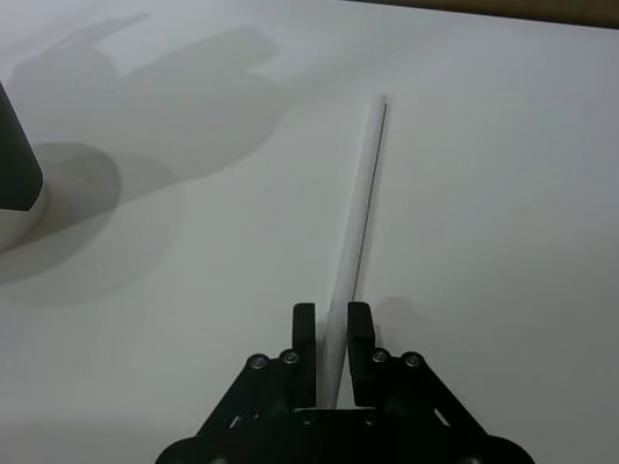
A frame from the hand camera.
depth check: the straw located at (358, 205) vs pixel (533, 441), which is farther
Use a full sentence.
Of the straw located at (358, 205) and pixel (533, 441), the one sitting further away is the straw located at (358, 205).
